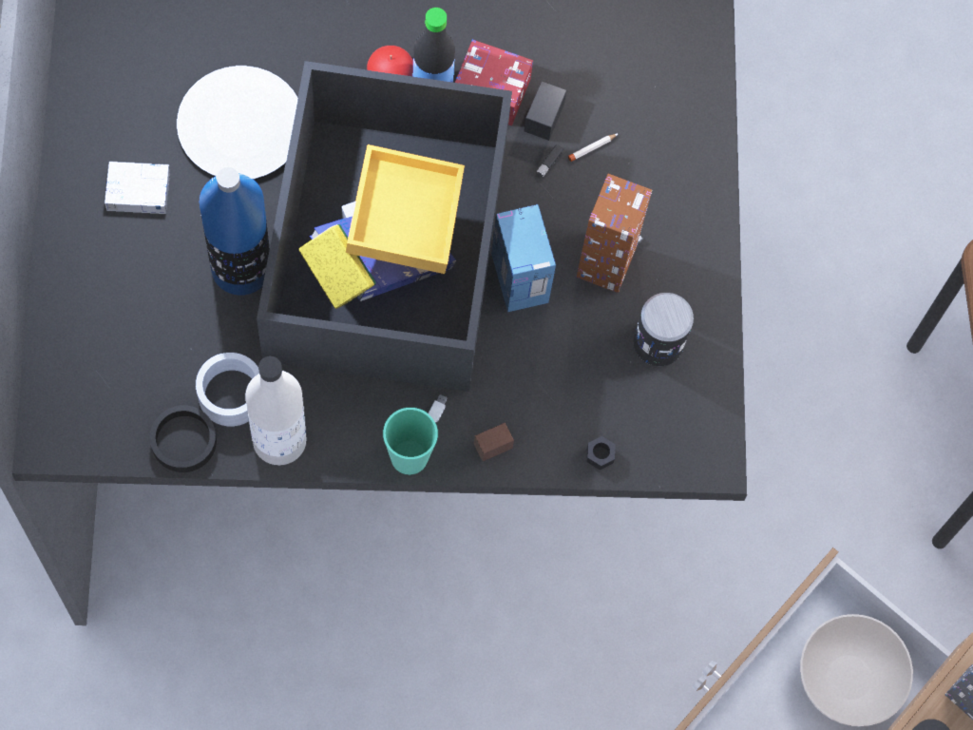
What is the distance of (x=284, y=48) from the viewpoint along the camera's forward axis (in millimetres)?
3383

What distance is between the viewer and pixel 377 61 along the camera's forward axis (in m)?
3.315

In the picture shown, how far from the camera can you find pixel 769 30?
4.414 meters

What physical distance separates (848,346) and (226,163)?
141.2cm

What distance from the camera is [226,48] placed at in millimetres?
3378

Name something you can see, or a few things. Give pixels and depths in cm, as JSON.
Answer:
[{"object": "box", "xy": [137, 187], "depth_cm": 326.2}, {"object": "cup", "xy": [410, 439], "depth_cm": 317.1}]

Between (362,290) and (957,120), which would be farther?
(957,120)

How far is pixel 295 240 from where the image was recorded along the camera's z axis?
327.2 centimetres

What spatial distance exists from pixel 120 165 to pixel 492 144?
1.808 feet

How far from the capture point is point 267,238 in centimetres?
314.5

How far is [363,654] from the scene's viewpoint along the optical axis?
12.946 feet

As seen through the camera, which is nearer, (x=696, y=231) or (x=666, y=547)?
(x=696, y=231)

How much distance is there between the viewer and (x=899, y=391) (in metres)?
4.164

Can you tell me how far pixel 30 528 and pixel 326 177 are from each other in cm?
69.0

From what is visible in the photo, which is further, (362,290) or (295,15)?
(295,15)

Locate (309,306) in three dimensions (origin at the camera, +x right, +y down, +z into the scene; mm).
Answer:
(-257, -85, 3238)

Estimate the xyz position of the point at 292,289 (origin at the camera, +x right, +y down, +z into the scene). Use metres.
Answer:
(-0.283, -0.110, 3.246)

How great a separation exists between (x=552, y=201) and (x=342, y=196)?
12.27 inches
